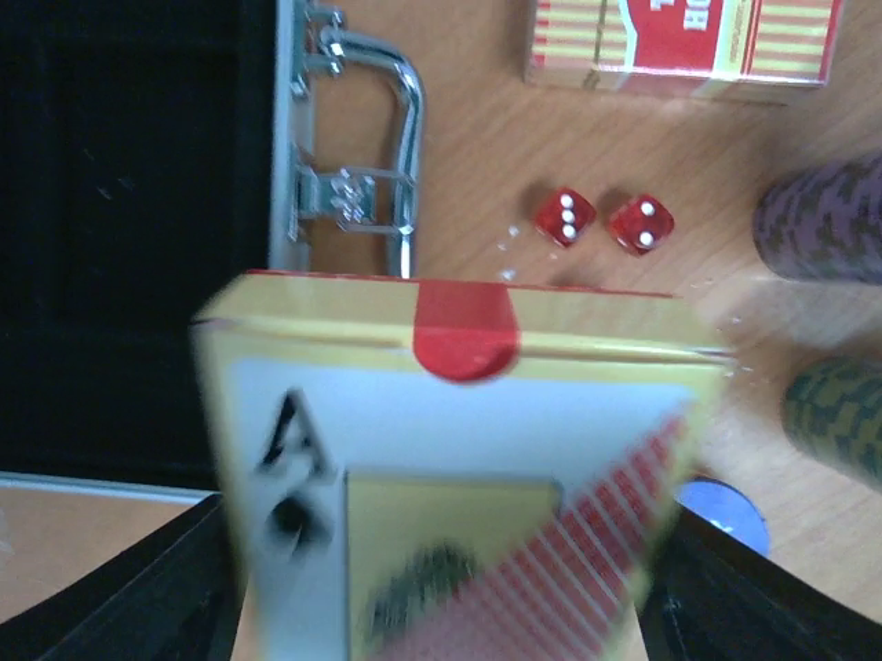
From fingertips to the red die @ (565, 214), what's the distance?
Answer:
Around 0.116 m.
